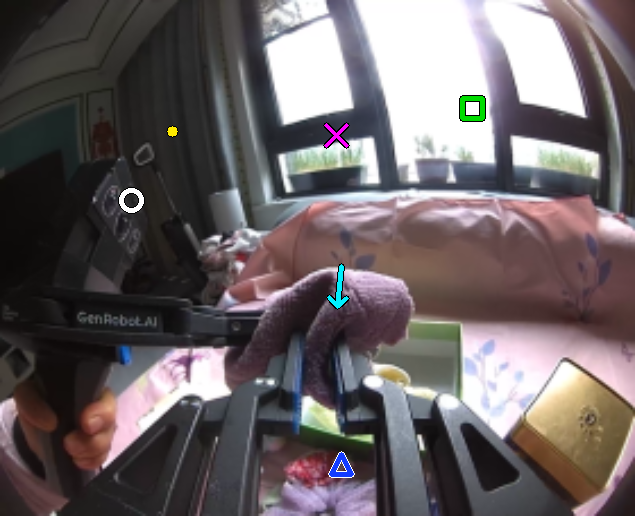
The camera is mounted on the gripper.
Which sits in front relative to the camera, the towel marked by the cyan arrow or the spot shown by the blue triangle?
towel marked by the cyan arrow

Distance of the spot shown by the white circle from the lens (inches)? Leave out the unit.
4.9

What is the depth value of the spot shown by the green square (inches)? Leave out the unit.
30.0

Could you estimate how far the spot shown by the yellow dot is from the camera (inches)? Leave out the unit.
50.1

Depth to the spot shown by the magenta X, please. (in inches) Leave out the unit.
43.1

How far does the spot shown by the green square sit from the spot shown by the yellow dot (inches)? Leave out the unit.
70.7

